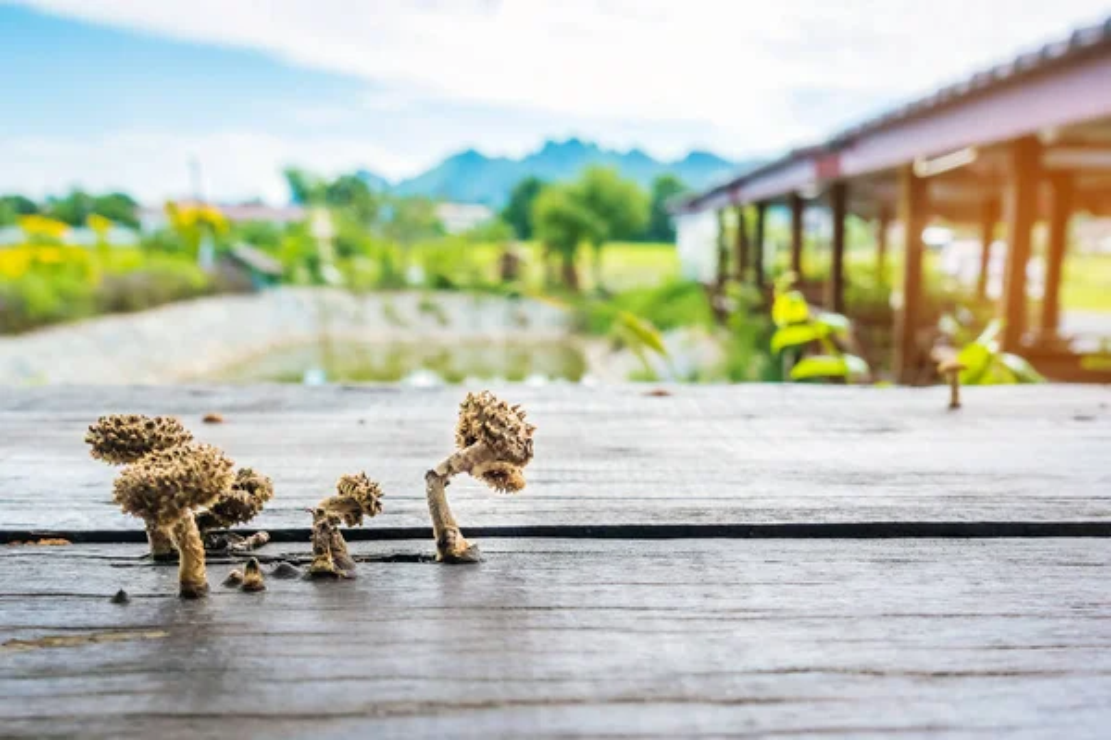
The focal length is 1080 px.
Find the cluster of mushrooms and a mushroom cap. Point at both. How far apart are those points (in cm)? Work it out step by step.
Cluster of mushrooms: pixel (234, 498), depth: about 27.5 cm
Mushroom cap: pixel (173, 483), depth: about 25.5 cm
Gap in the image plane: about 1.0 cm
Depth gap = 27.5 - 25.5 = 2.0 cm
Straight-line distance = sqrt(gap in the image plane^2 + depth gap^2) = sqrt(1.0^2 + 2.0^2) = 2.2 cm
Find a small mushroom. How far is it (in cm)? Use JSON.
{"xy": [480, 459], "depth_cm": 27.1}
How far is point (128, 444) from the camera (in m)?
0.273
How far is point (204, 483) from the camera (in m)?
0.256
